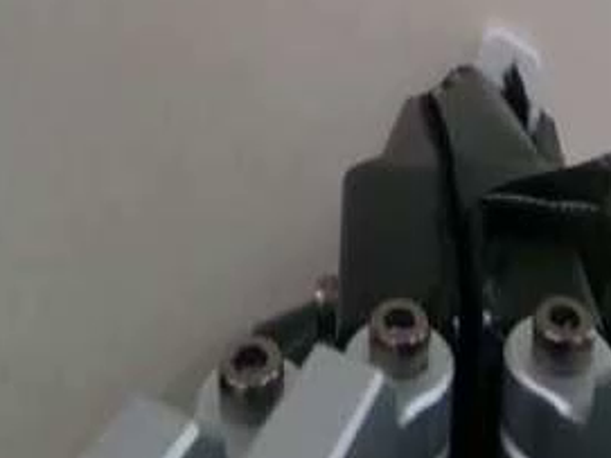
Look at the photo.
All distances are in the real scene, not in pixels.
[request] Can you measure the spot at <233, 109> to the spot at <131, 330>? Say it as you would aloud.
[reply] four inches
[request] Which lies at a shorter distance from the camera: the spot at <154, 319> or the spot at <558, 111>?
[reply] the spot at <154, 319>
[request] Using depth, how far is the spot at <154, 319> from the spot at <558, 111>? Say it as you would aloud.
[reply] eleven inches
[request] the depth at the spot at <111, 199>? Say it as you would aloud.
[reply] fifteen inches
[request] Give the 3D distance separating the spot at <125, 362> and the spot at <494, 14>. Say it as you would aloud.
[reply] eleven inches
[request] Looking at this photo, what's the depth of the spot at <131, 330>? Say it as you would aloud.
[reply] sixteen inches
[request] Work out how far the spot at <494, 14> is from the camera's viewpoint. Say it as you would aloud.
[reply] eighteen inches
